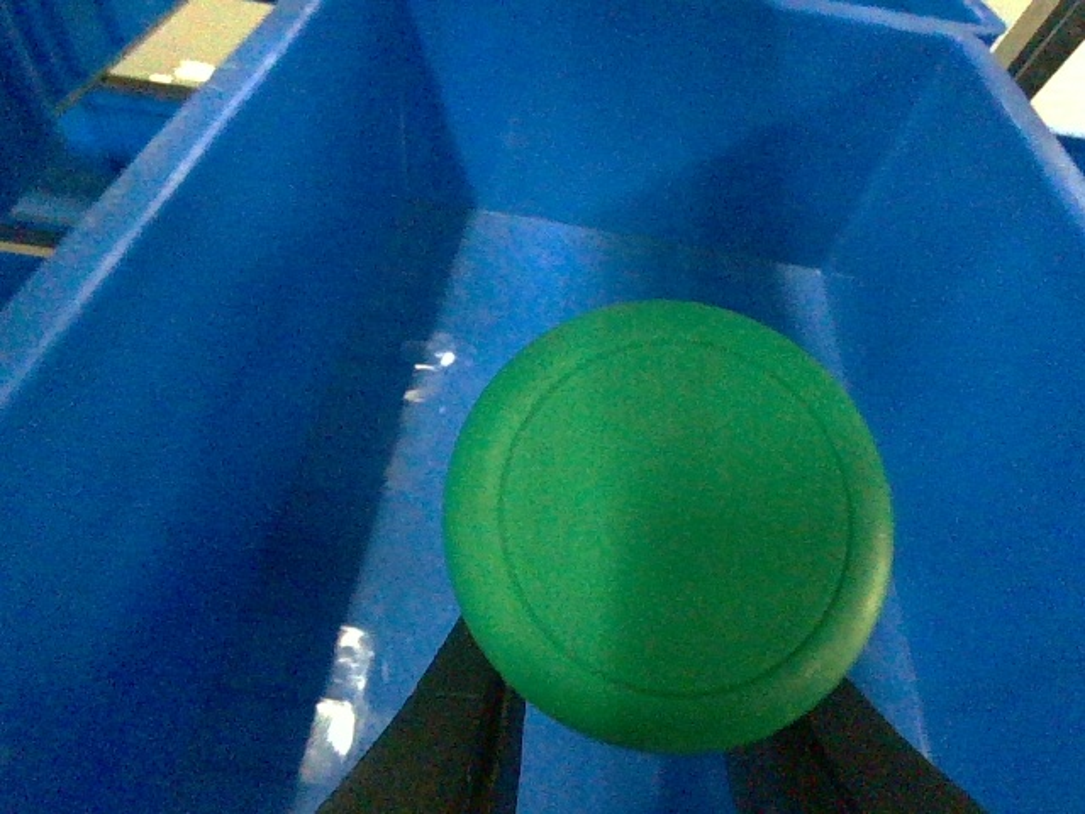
Planning a pinch grasp: is the green button narrower than the 60 mm finger gap? Answer yes or no. -> yes
Estimate depth: the green button. (in millimetres) -> 64
